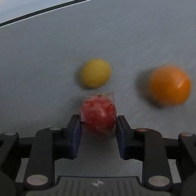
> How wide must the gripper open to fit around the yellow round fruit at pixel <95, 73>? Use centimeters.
2.8cm
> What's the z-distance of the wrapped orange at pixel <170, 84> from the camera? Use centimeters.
16.6cm
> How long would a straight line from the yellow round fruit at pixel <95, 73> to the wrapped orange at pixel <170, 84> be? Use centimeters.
6.5cm
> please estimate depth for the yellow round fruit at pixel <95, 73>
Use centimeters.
18.0cm
